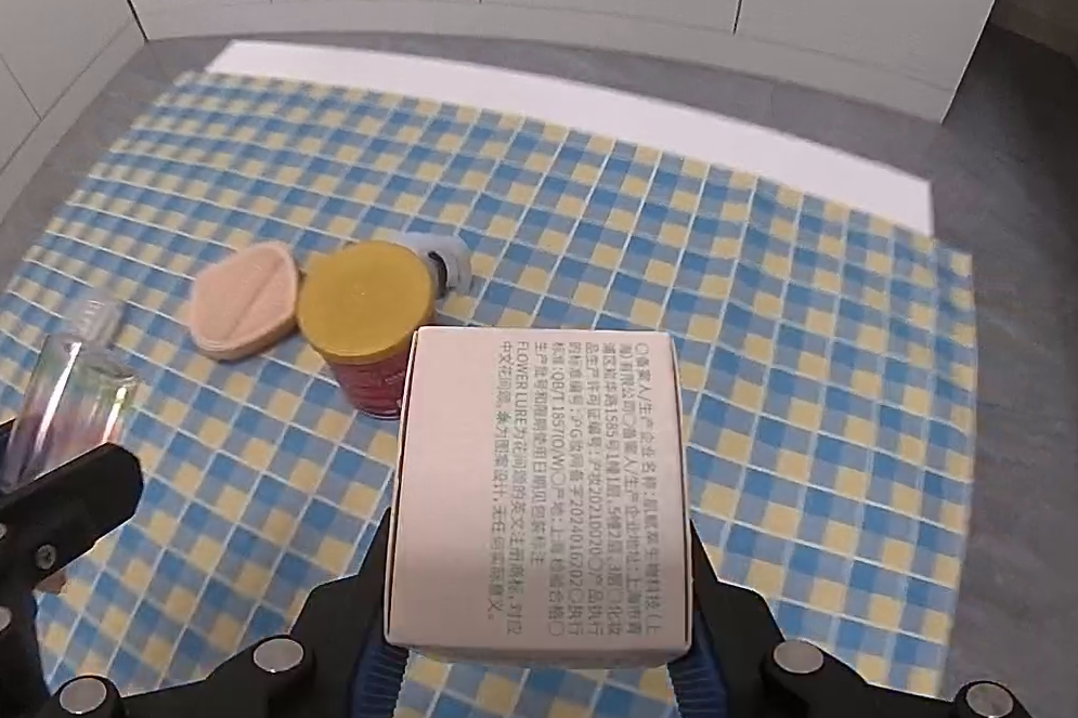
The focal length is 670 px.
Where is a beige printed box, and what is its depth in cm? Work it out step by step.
Pixel: (544, 499)
Endpoints: (392, 494), (685, 501)
Apparent size = √((685 − 392)² + (501 − 494)²) = 293 px
True size ≈ 4.2 cm
Distance = focal length × true size / apparent size = 670 × 4.2 / 293 = 9.6 cm
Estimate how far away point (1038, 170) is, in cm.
99.8
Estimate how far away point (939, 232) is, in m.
0.93
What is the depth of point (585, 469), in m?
0.10
